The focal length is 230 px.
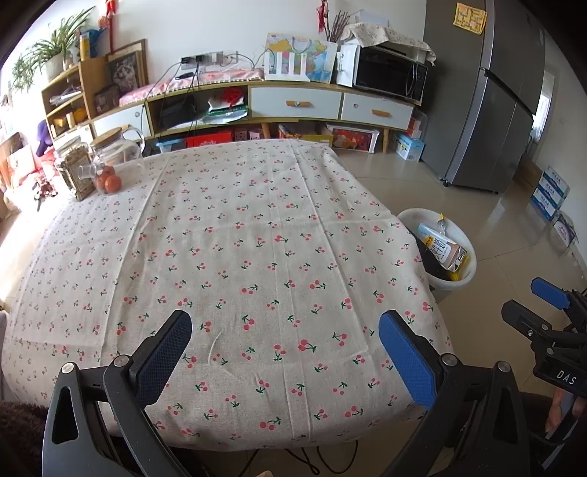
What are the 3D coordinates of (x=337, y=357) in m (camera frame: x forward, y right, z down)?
(0.202, 0.050, 0.109)

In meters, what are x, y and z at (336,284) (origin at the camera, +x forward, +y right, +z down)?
(0.262, 0.060, 0.044)

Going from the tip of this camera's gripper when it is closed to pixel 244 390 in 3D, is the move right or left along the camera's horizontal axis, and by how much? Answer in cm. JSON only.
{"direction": "left", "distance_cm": 3.9}

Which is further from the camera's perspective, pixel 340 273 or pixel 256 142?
pixel 256 142

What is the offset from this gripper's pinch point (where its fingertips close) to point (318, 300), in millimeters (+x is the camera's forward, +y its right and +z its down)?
(117, 36, 25)

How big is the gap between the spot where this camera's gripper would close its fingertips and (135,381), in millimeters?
93

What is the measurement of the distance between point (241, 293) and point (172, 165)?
36.2 cm

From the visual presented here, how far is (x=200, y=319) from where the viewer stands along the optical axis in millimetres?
223

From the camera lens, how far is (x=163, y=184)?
0.386 metres

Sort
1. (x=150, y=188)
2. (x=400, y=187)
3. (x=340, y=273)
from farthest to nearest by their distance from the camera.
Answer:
(x=400, y=187), (x=150, y=188), (x=340, y=273)

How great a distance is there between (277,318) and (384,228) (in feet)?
0.743

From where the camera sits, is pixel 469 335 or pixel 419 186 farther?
pixel 419 186

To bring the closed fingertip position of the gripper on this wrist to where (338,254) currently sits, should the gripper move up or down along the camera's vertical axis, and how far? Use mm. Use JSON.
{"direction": "up", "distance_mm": 26}

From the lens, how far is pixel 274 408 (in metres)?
0.164

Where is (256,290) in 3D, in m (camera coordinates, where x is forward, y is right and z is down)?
(0.254, -0.034, 0.049)

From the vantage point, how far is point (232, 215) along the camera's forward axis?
1.112 ft

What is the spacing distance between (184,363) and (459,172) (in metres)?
1.559

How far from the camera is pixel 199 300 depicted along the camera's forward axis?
0.240 meters

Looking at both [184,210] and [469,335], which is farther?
[469,335]

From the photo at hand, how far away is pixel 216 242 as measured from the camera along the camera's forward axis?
0.985ft

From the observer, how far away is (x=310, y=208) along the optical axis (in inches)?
14.10

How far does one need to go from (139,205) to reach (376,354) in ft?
1.416

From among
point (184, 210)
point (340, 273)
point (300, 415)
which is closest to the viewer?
point (300, 415)

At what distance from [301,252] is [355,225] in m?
0.107

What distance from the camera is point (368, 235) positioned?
0.328 m

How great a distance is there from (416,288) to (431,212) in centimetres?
23.8

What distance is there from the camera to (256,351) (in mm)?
205
